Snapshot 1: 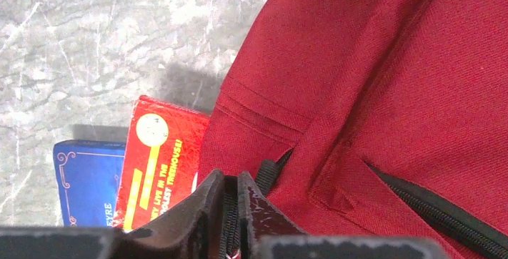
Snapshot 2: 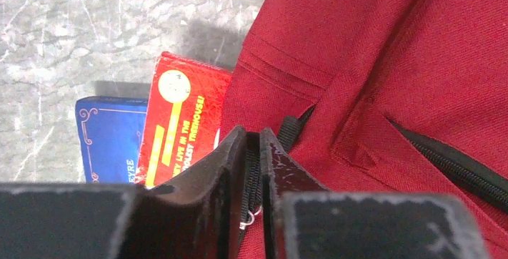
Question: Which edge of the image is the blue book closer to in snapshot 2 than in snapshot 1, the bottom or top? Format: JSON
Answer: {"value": "top"}

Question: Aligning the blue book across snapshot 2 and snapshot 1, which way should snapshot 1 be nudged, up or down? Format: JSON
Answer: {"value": "up"}

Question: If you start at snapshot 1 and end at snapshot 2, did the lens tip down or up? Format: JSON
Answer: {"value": "down"}

